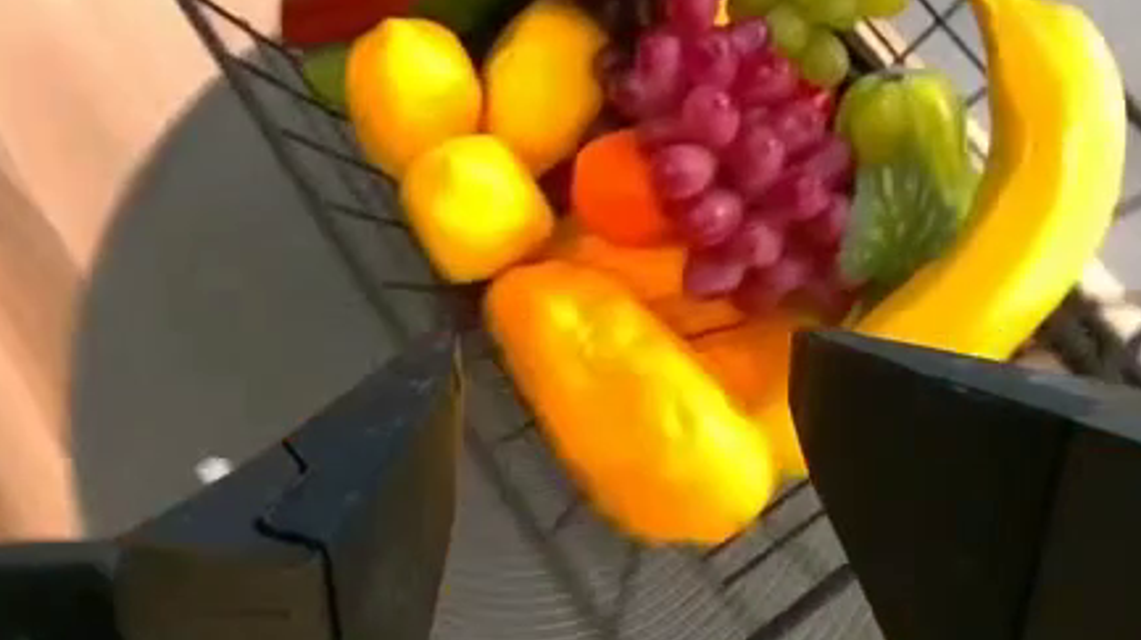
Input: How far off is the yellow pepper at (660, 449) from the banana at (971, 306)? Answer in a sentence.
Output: That's roughly 0.103 meters.
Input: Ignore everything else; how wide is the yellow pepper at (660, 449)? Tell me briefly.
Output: 0.055 meters
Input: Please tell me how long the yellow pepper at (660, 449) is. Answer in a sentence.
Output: It's 0.110 meters long.
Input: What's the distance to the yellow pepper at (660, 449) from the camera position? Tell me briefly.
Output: 0.260 meters, roughly.
